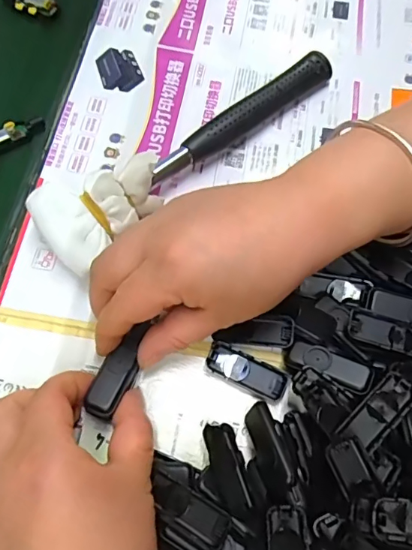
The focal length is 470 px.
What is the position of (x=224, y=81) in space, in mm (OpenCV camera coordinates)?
(14, -147, 359)

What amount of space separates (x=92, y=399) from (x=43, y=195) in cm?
12.0

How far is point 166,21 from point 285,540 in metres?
0.374

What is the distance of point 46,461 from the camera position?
7.46 inches

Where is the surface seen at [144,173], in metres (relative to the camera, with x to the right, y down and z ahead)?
(-0.037, -0.061, 0.283)

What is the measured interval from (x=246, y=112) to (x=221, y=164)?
3.8 centimetres

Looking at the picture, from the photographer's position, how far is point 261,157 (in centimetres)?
32.9

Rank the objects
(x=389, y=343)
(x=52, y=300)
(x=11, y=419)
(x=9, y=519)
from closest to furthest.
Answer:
(x=9, y=519)
(x=11, y=419)
(x=389, y=343)
(x=52, y=300)

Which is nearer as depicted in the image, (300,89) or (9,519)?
(9,519)

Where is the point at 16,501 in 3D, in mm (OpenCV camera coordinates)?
(-74, 89, 183)

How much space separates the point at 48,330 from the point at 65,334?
0.035 feet

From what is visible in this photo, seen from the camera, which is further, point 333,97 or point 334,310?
point 333,97

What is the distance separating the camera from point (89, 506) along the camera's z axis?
184mm

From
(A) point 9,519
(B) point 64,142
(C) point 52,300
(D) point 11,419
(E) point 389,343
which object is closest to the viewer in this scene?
(A) point 9,519

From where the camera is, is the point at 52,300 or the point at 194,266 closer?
the point at 194,266

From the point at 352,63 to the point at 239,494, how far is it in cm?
31.6

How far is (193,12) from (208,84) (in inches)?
2.98

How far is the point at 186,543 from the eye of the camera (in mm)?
220

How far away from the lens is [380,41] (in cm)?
37.5

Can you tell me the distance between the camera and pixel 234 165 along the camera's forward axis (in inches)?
12.94

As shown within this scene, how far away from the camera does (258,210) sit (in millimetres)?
227

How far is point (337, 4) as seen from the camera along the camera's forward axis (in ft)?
1.290

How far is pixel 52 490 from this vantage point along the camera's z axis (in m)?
0.181
